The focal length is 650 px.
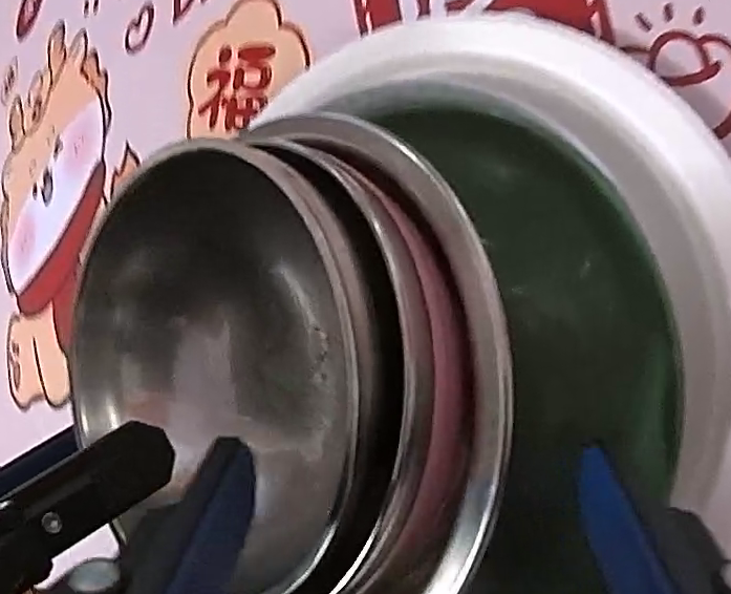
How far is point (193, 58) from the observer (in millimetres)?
301

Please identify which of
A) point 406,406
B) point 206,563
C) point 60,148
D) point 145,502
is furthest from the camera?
point 60,148

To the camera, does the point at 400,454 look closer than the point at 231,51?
Yes

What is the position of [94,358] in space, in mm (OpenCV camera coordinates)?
(-78, 18, 172)

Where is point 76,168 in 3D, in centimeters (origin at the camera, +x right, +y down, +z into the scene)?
(-18.4, -7.9, 37.1)

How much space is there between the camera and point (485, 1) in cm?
20.5

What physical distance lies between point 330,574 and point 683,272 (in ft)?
0.361

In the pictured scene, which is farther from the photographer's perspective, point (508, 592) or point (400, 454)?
point (508, 592)

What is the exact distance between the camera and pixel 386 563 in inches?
4.72

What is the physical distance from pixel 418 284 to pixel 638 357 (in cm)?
5.4

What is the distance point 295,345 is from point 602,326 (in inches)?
2.69

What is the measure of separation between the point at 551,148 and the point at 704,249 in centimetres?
4.7

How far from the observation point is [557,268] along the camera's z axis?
0.482ft

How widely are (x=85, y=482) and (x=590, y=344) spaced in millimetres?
123

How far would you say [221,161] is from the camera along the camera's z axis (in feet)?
0.441

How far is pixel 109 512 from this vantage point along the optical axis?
0.144 meters

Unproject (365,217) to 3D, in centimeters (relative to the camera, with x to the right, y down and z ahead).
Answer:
(0.0, -1.5, 12.1)

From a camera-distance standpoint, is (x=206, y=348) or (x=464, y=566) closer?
(x=464, y=566)

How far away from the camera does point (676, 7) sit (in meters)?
0.165

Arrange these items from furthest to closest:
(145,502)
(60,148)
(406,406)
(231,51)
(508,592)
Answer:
(60,148)
(231,51)
(145,502)
(508,592)
(406,406)

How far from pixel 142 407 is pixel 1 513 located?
0.172 feet

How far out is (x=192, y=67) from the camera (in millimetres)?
302

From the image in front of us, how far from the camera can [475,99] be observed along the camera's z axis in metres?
0.172
